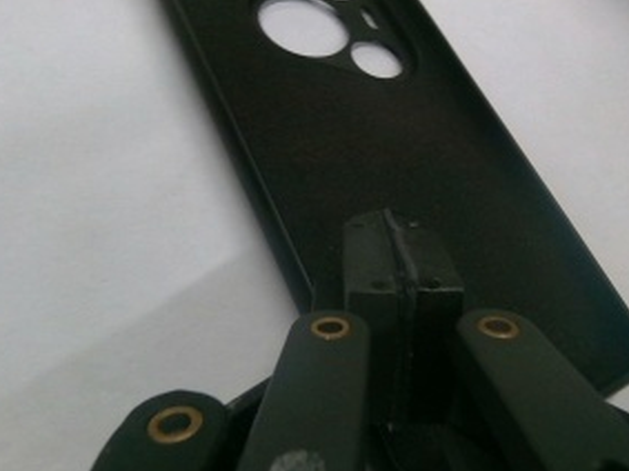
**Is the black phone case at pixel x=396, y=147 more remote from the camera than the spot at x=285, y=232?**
Yes.

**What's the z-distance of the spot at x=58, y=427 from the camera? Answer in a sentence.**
The distance from the camera to the spot at x=58, y=427 comes out to 8.8 cm.

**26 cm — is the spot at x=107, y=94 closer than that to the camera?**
Yes.

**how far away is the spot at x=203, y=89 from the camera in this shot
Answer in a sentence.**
Measured from the camera, the spot at x=203, y=89 is 13.3 cm away.

